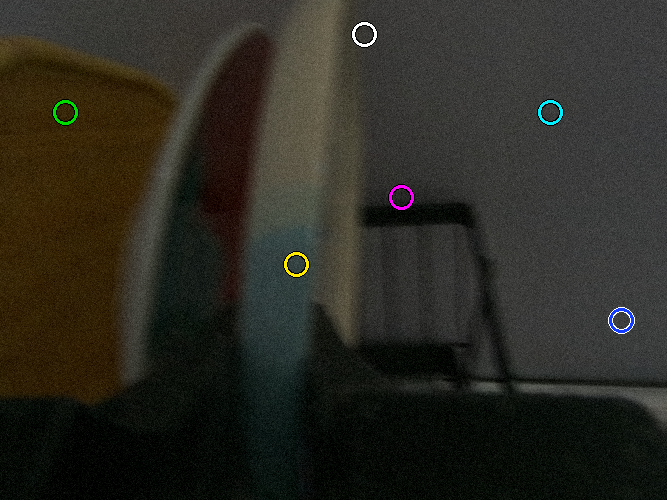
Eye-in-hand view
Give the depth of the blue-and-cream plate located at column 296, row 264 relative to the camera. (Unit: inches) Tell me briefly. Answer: Close to 4.1 inches.
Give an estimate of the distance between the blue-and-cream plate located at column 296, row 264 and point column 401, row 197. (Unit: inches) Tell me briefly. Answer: approx 10.0 inches
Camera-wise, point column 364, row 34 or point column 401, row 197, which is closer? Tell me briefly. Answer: Point column 364, row 34, by the look of it.
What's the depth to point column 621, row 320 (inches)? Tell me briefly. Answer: Maybe 17.2 inches.
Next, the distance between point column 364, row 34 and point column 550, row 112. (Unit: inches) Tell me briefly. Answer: About 4.4 inches.
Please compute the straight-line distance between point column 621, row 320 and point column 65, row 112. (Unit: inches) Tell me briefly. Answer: Best guess: 16.8 inches.
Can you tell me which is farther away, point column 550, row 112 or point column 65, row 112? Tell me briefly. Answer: Point column 550, row 112 is deeper.
